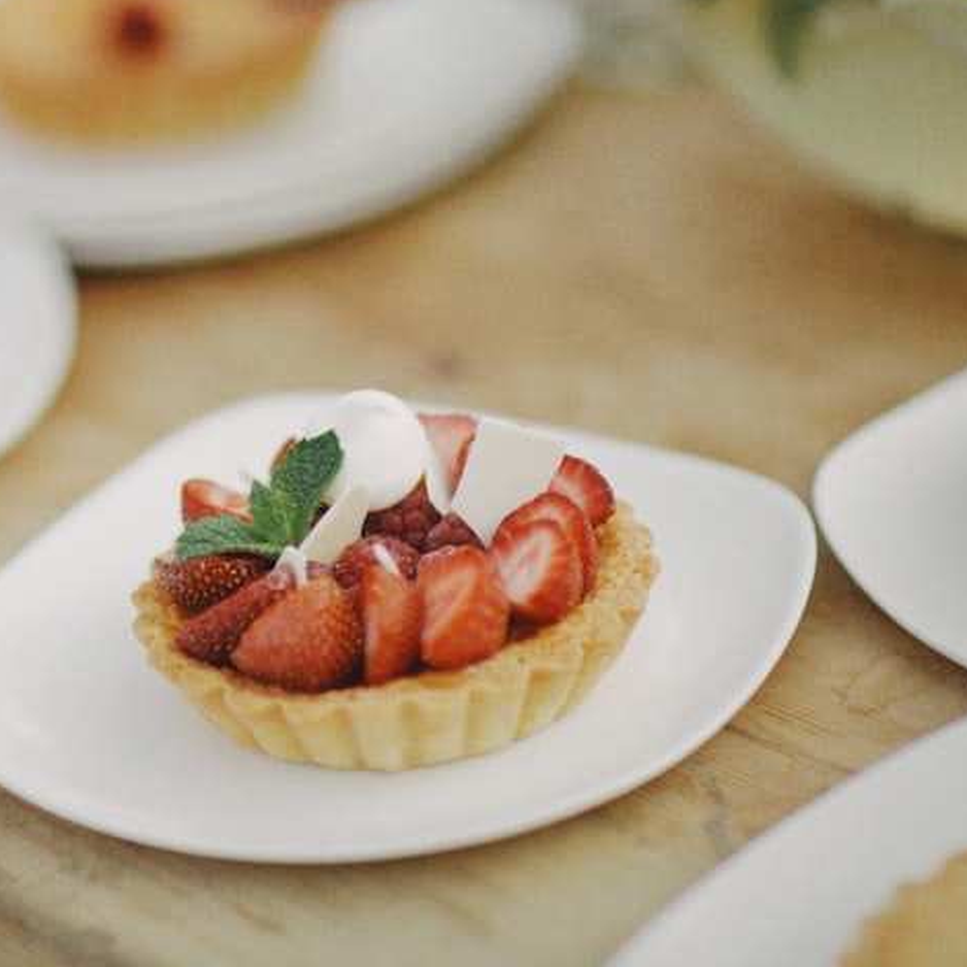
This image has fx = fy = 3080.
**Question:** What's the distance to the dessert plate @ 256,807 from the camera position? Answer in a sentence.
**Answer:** In camera coordinates, the dessert plate @ 256,807 has a depth of 0.616 meters.

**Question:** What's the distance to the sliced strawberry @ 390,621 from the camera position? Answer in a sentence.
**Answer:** In camera coordinates, the sliced strawberry @ 390,621 has a depth of 0.604 meters.

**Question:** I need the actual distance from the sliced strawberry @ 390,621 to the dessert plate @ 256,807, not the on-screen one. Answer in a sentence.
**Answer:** The dessert plate @ 256,807 lies at a distance from the sliced strawberry @ 390,621 of about 0.048 meters.

